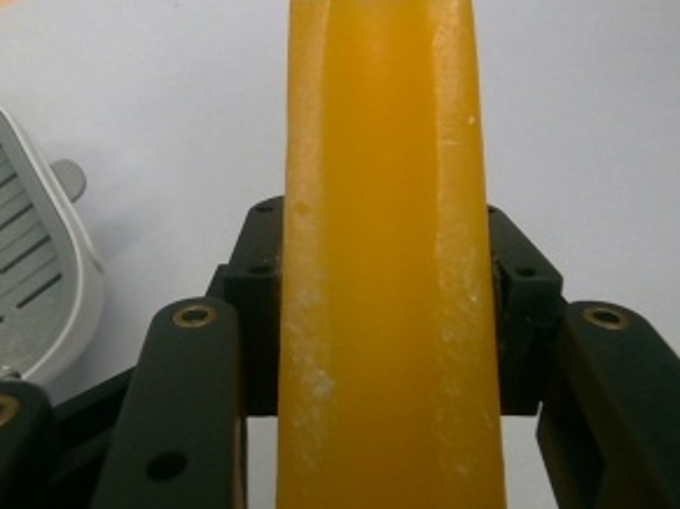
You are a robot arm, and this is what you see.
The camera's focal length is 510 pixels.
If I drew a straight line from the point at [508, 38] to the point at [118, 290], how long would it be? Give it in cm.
25.5 cm

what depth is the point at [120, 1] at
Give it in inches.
11.2 in

